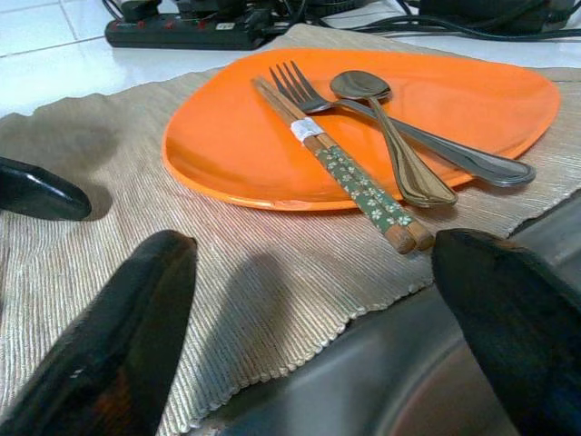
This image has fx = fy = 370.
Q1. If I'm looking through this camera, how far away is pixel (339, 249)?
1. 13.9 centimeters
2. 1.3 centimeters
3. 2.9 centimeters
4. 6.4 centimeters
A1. 1.

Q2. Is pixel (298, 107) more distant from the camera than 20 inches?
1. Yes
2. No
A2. 2.

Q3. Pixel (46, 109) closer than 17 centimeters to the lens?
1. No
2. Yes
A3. 1.

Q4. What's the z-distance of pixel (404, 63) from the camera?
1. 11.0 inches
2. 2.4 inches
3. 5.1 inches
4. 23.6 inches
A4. 1.

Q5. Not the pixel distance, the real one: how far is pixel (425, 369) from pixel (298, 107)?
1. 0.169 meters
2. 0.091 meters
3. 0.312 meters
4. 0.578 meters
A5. 1.

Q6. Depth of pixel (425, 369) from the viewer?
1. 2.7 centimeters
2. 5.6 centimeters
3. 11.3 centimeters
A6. 3.

